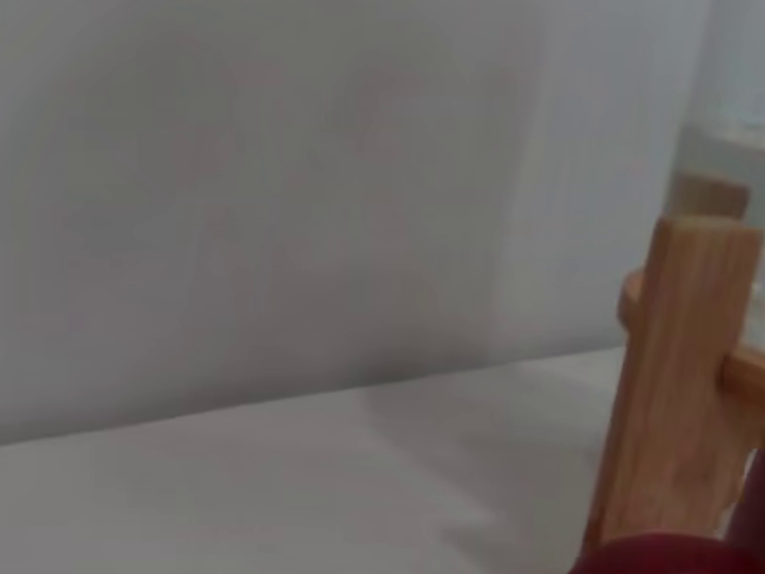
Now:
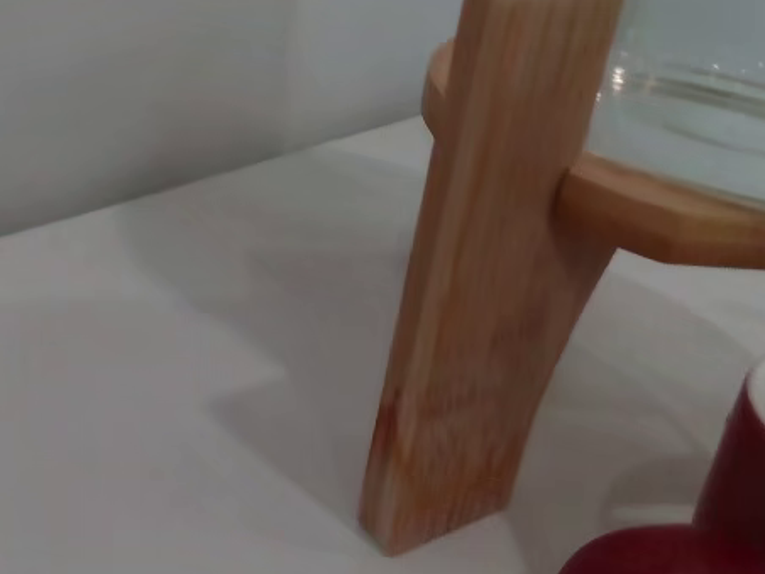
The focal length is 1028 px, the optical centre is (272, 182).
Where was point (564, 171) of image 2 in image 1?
[726, 354]
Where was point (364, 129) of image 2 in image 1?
[552, 354]
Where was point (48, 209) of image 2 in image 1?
[306, 386]
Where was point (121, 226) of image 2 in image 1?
[362, 403]
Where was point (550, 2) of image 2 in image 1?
[713, 235]
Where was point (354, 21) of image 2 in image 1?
[548, 262]
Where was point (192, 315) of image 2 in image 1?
[424, 471]
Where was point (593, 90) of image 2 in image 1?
[744, 298]
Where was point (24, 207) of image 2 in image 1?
[290, 382]
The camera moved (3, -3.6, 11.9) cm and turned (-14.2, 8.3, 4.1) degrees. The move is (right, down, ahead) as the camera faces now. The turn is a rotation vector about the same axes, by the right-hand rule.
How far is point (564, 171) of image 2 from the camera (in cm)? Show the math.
Match in image 1: (726, 354)
Lens distortion: small
Corrected for the turn = (726, 354) rotated by (14.2, -8.3, -4.1) degrees = (556, 69)
Shift in y = 69 - 171 = -102 px
Pixels from centre = 69 - 182 = -113 px
Depth = (focal length × move down - pixels from centre × move ahead) / shift = (1028 × (-3.6) - (-113) × 11.9) / (-102) = (-3700.8 - (-1344.7)) / (-102) = -2356.1 / (-102) = 23.1 cm
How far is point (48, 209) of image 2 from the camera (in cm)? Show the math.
Match in image 1: (306, 386)
Lens distortion: small
Corrected for the turn = (306, 386) rotated by (14.2, -8.3, -4.1) degrees = (162, 131)
Shift in x = 162 - 48 = 114 px
Pixels from centre = 162 - 272 = -110 px
Depth = (focal length × move right - pixels from centre × move ahead) / shift = (1028 × 3 - (-110) × 11.9) / 114 = (3084 - (-1309)) / 114 = 4393 / 114 = 38.5 cm
